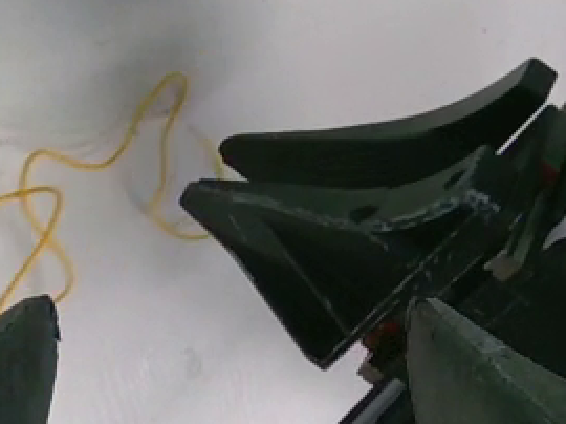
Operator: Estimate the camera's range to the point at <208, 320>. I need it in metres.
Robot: 0.369
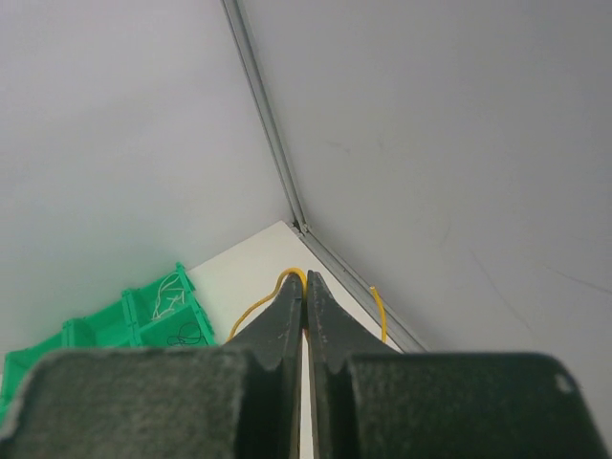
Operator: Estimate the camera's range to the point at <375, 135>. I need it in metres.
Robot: 0.474
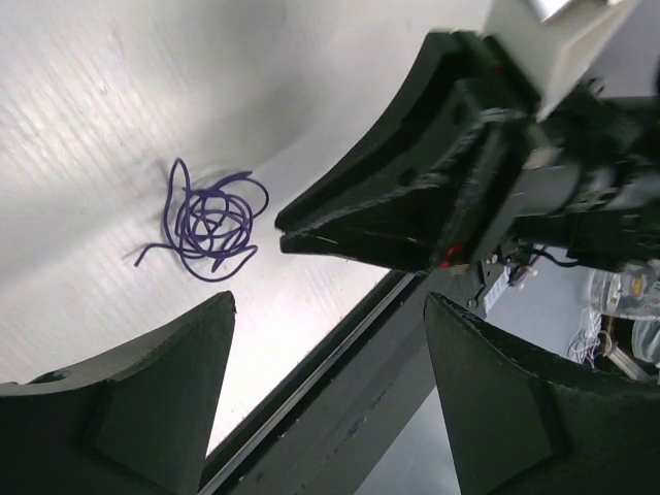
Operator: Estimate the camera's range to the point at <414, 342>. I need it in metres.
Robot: 0.393
